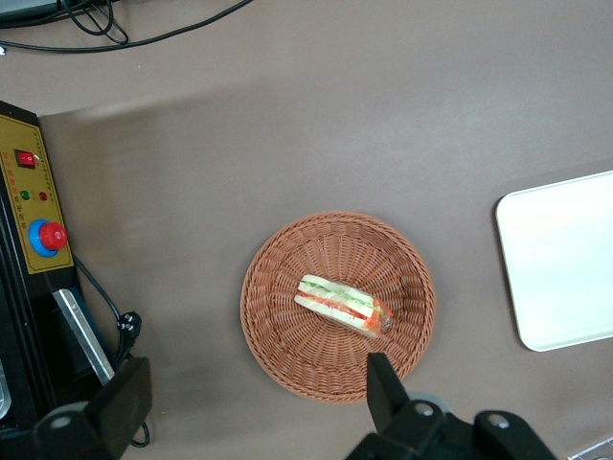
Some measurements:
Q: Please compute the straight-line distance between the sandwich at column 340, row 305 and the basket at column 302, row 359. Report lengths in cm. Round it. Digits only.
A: 15
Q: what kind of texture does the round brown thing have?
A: a woven, wicker-like texture
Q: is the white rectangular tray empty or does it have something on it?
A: the part of it in view is empty.
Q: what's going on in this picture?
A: a sandwich sits in a round brown basket on a grey surface, with a white tray to the right, a black and yellow control box with a red button to the left, and black gripper parts at the bottom.
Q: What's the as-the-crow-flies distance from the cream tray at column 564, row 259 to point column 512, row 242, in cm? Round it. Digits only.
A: 9
